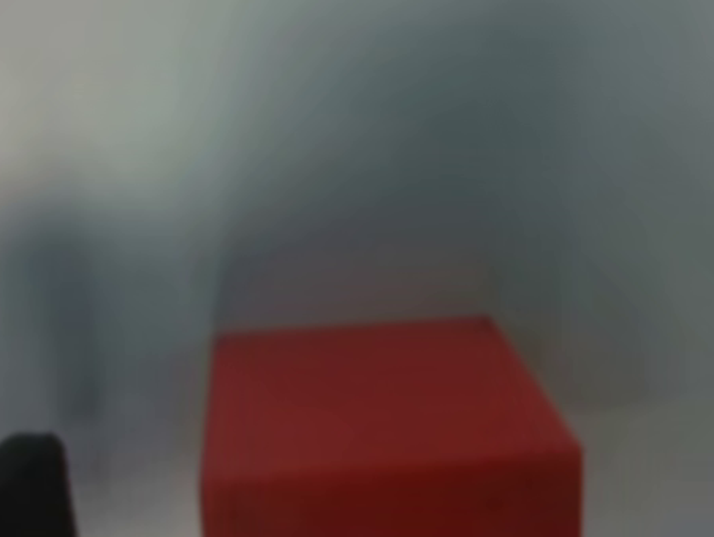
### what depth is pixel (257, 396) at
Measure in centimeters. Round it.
11

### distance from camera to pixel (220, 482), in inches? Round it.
4

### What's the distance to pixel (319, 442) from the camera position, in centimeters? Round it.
10

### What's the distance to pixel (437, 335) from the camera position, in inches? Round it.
5

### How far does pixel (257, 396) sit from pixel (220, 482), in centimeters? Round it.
2

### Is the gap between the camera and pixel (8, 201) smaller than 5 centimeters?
No.

